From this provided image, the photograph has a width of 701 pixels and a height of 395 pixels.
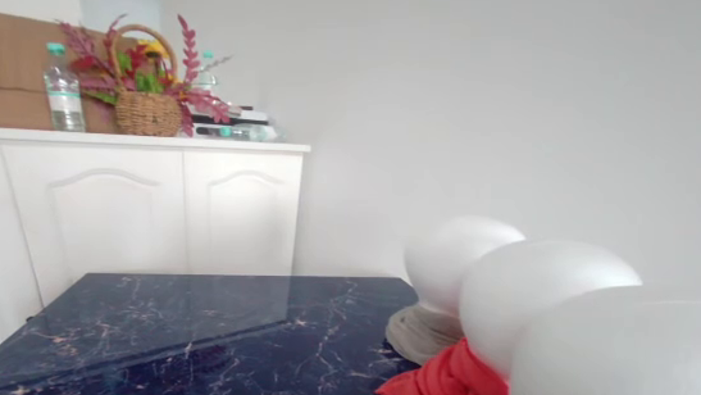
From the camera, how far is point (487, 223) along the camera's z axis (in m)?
0.638

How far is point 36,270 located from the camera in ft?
2.662

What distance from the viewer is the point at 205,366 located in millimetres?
503

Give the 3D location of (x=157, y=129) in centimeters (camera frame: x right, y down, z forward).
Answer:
(-44.5, -20.6, 95.4)

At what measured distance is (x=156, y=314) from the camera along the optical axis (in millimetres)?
670

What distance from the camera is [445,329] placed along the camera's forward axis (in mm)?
606

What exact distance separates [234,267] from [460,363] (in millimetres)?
896

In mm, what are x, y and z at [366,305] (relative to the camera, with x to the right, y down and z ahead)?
(38, 305, 855)

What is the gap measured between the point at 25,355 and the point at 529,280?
680 millimetres

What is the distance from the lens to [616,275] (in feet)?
1.436

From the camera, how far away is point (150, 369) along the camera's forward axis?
474 millimetres

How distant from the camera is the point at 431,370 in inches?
20.26

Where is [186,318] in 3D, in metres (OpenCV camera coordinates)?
(-0.303, 0.290, 0.671)

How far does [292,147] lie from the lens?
1.304 meters
